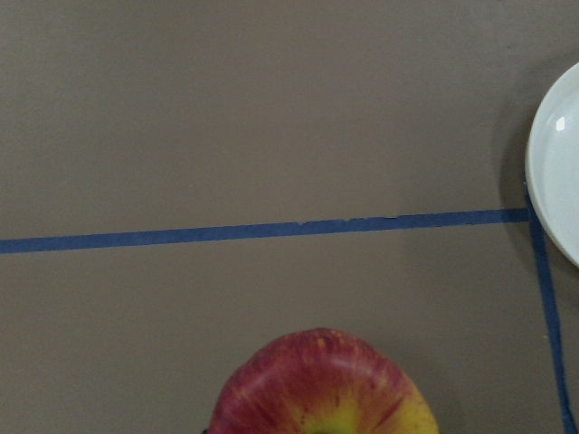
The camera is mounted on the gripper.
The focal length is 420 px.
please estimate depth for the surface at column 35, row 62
approximately 32 centimeters
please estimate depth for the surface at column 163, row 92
approximately 32 centimeters
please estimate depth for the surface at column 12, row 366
approximately 29 centimeters
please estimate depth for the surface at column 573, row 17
approximately 32 centimeters
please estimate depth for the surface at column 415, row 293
approximately 29 centimeters
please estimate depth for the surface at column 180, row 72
approximately 32 centimeters
